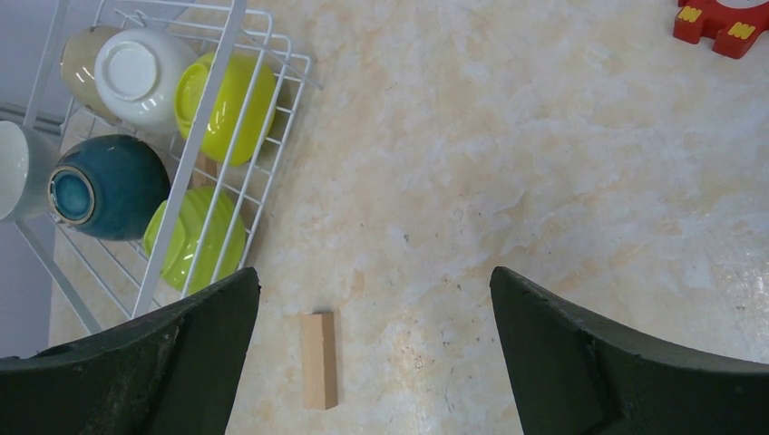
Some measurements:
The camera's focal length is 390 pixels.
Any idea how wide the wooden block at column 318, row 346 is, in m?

0.03 meters

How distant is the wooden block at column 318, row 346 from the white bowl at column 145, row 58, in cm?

33 centimeters

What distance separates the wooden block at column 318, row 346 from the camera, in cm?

32 centimeters

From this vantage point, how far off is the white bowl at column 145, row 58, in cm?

39 centimeters

